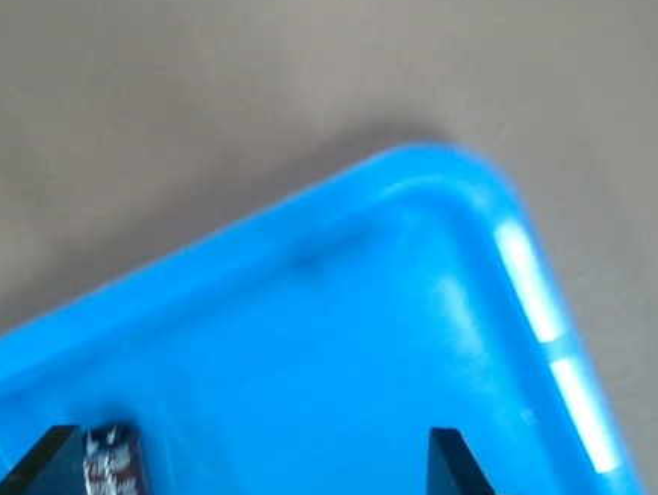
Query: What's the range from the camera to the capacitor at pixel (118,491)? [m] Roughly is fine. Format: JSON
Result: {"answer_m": 0.23}
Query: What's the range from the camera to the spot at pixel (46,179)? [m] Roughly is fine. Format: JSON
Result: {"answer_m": 0.23}
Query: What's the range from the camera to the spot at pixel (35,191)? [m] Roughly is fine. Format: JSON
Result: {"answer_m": 0.23}
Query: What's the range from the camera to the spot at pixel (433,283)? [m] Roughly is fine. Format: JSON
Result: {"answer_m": 0.23}
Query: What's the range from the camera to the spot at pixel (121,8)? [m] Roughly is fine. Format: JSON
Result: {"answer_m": 0.22}
